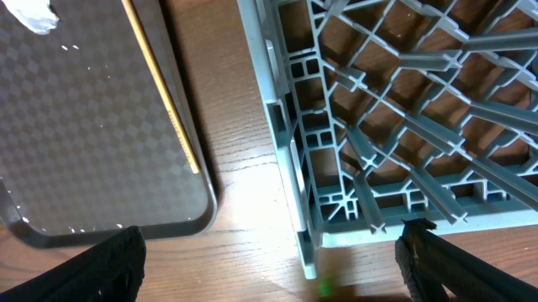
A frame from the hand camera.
Should the jaws be shifted right to match up with the black tray located at column 96, row 173? Reply YES or NO.
Answer: NO.
What would it take, sideways and vertically, for the arm to point at the wooden stick located at column 131, row 13?
Answer: Left by 0.129 m and up by 0.082 m.
What's the approach distance from the fingertips to the black tray located at column 96, row 173?
Answer: ~0.210 m.
